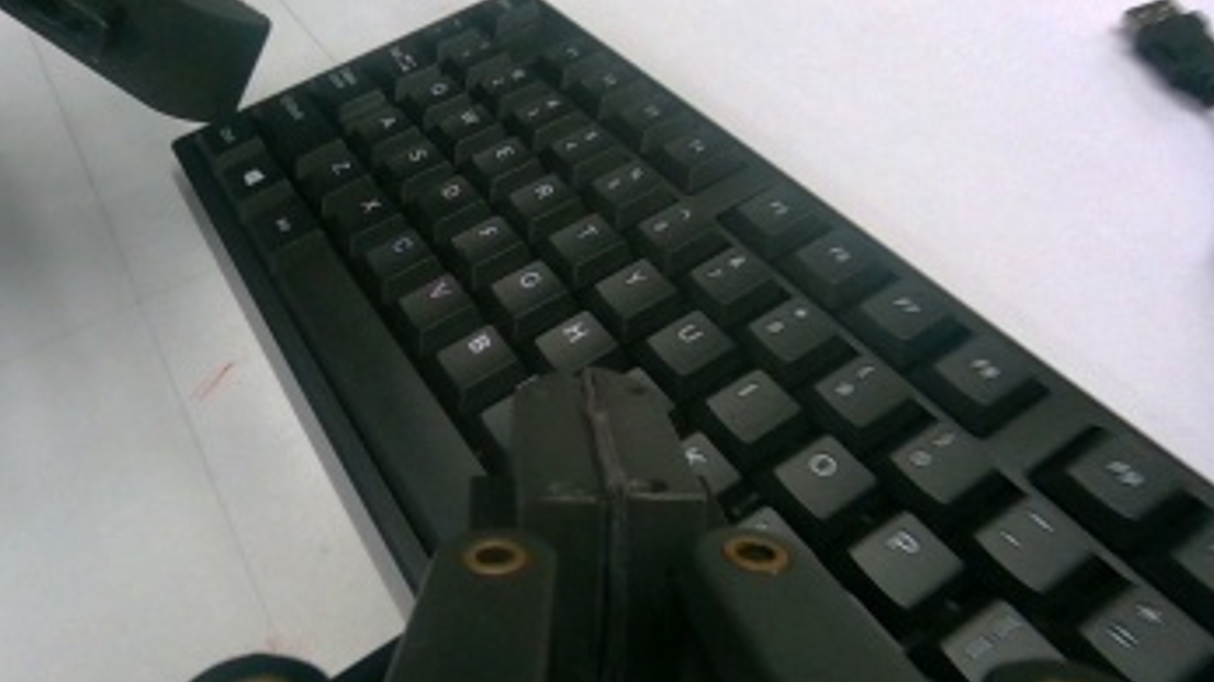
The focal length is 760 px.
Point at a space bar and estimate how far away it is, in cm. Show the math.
Position in the image: (425, 459)
Opposite edges: (346, 409), (416, 368)
Size in pixels = √((416 - 346)² + (409 - 368)²) = 81 px
Real size ≈ 1.7 cm
Distance from the camera = focal length × real size / size in pixels = 760 × 1.7 / 81 = 16.0 cm
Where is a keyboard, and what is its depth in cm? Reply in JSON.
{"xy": [498, 222], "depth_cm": 18.4}
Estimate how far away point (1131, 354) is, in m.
0.17
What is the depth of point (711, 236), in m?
0.17
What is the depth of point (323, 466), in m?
0.17
